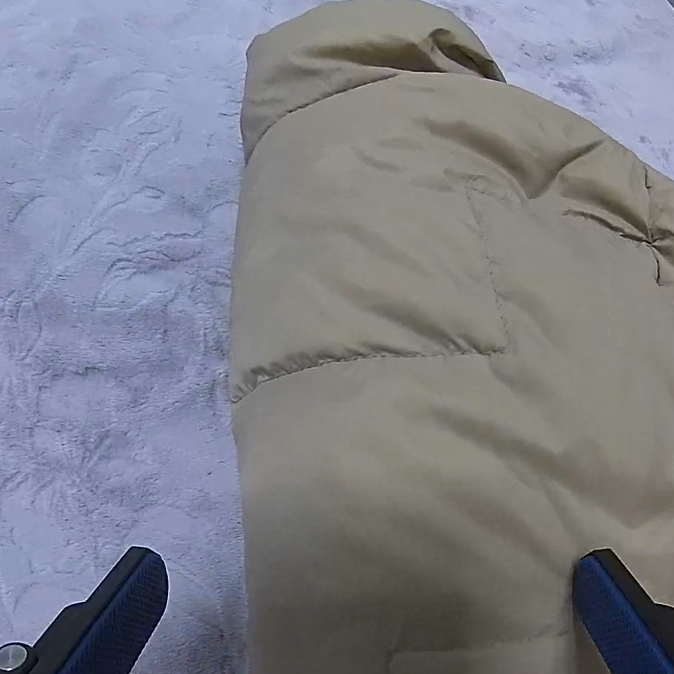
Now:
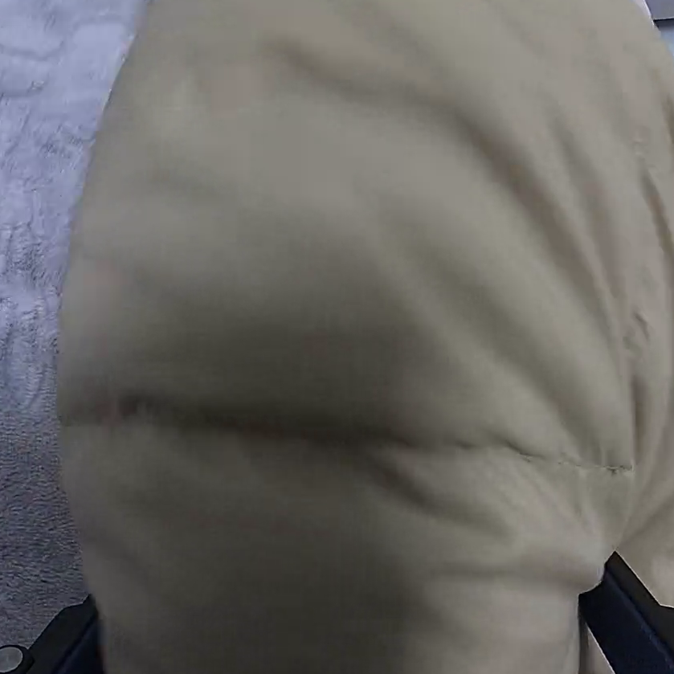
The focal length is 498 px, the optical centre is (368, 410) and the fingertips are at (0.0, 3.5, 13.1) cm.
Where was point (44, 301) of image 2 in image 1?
[229, 365]
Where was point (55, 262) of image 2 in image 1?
[236, 344]
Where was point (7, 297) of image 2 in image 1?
[209, 366]
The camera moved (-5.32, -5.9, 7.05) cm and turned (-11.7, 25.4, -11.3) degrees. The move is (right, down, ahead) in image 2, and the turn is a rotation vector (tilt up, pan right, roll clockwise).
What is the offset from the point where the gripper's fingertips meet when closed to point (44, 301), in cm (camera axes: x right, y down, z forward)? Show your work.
Same point in image 1: (229, 365)
Lens distortion: too large to triangulate
Depth: about 12.7 cm
Right of the camera: about -10.0 cm
Down from the camera: about -3.4 cm
From the fingertips = (right, down, depth) - fingertips = (-10.0, -3.4, 12.7) - (0.0, 3.5, 13.1) = (-10.0, -6.9, -0.4) cm
Would closing now pinch that exact spot? no
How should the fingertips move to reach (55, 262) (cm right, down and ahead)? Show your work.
Same point in image 1: (236, 344)
Lens distortion: too large to triangulate
Depth: about 12.8 cm
Right of the camera: about -9.8 cm
Down from the camera: about -4.6 cm
From the fingertips = (right, down, depth) - fingertips = (-9.8, -4.6, 12.8) - (0.0, 3.5, 13.1) = (-9.8, -8.1, -0.3) cm
Would closing now pinch that exact spot? no
